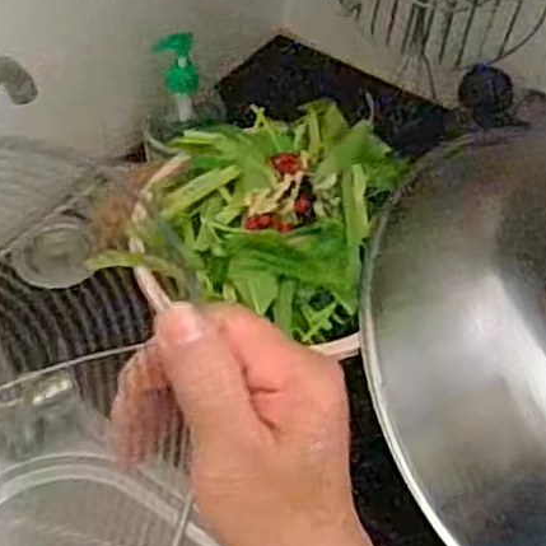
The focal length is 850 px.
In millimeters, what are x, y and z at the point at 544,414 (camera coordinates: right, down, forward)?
(180, 92, 579)

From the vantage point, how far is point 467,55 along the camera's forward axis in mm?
862

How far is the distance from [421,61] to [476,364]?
0.419 m

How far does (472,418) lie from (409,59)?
454 mm

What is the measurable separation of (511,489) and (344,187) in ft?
0.791

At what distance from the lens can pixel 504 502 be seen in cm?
58.8

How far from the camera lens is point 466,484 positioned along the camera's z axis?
1.931 feet

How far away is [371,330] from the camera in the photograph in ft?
2.036

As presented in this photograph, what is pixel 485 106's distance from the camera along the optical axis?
0.883 m

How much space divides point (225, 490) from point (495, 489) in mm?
342

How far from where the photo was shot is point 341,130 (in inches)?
27.91

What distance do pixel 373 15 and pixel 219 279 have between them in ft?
1.357

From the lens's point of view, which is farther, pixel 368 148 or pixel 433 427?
pixel 368 148

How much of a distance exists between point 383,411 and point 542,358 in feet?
0.371

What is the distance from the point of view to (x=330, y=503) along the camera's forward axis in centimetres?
30.1

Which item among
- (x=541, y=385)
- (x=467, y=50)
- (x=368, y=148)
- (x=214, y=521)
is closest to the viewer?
(x=214, y=521)

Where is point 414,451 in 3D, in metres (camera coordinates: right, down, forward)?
(0.096, 0.119, 0.593)

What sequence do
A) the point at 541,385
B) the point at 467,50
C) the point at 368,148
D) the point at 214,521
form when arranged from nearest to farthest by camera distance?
the point at 214,521 < the point at 541,385 < the point at 368,148 < the point at 467,50

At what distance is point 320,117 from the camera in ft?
2.375

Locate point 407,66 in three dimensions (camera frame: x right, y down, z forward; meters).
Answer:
(0.148, -0.225, 0.911)

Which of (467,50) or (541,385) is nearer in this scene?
(541,385)

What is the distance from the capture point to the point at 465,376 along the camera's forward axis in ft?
1.955

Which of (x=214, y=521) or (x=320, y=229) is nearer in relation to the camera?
(x=214, y=521)
